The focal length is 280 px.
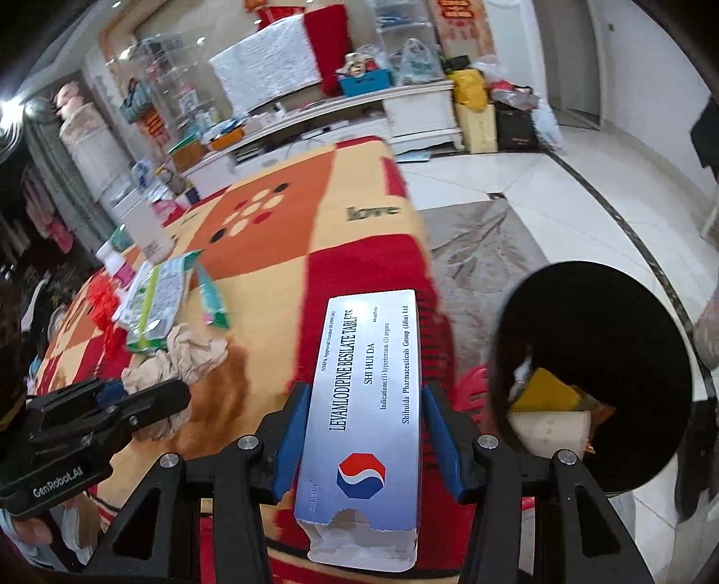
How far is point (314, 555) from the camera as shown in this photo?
75 mm

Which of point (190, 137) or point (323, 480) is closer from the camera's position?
point (323, 480)

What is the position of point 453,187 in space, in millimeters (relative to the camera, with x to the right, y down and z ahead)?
(449, -649, 1196)

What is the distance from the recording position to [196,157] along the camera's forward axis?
4.748 ft

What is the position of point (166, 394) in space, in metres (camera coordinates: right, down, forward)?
(-0.105, 0.040, 0.118)

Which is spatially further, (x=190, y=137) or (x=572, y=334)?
(x=190, y=137)

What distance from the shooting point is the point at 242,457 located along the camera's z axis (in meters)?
0.069

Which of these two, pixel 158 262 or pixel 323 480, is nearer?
pixel 323 480

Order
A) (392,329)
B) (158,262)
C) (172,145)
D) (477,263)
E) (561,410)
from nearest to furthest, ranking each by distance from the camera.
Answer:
(392,329) → (561,410) → (158,262) → (477,263) → (172,145)

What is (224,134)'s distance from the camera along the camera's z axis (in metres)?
1.361

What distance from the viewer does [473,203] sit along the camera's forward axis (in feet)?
3.527

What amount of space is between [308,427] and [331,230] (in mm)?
224

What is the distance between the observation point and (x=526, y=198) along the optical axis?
1021mm

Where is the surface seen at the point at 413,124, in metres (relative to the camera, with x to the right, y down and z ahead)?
(0.312, -1.177, 1.354)

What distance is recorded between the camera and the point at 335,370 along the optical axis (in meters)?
0.118

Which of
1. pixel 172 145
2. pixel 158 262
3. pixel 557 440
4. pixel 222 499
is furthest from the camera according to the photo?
pixel 172 145

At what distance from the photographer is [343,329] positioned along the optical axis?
130mm

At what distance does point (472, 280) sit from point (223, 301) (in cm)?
75.4

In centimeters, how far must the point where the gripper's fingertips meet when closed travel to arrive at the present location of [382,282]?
11.0

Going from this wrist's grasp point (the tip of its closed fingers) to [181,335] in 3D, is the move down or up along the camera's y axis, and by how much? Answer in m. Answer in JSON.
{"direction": "up", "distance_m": 0.027}

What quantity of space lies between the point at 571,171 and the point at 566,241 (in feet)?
2.510

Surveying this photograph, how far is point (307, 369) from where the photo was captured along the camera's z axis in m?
0.185

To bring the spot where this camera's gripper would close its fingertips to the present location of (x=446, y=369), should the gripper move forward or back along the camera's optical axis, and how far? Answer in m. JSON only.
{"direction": "forward", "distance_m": 0.049}

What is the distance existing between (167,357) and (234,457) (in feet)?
0.345

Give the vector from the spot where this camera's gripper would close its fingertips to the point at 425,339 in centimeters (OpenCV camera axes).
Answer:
(4.2, -2.3, 5.2)

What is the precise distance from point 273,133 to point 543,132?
181.7 centimetres

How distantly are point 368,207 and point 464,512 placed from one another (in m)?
0.291
